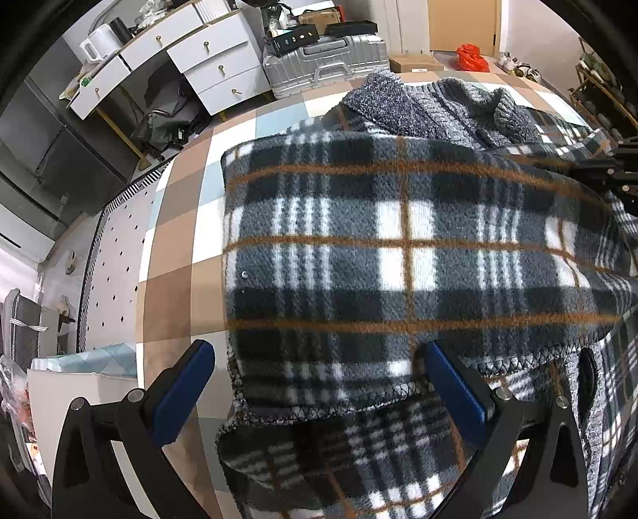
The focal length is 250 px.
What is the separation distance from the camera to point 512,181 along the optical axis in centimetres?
8.7

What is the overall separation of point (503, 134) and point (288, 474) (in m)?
0.281

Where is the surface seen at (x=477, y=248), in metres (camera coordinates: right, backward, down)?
(0.075, -0.100, -0.006)

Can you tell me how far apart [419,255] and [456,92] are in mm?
206

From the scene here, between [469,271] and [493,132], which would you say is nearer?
[469,271]

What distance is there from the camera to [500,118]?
14.2 cm

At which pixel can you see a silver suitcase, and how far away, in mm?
[327, 63], 671 mm

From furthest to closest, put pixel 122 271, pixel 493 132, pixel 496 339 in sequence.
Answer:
pixel 122 271 > pixel 493 132 > pixel 496 339

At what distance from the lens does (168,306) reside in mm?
168

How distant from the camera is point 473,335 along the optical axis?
0.314ft

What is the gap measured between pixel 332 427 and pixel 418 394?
4.7 centimetres

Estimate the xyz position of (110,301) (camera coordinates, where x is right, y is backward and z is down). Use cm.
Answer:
(-86.7, -74.0, 16.0)

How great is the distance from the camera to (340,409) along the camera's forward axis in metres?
0.098

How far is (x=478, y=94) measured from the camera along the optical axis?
0.531 ft

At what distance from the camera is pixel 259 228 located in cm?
11.7

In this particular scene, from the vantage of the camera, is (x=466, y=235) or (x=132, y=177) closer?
(x=466, y=235)

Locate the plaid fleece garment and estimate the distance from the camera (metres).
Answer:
(399, 247), 0.108 metres

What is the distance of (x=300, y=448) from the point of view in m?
0.103

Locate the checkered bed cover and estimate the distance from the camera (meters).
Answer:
[179, 247], 0.192 meters

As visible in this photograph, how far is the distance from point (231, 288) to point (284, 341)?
0.037m
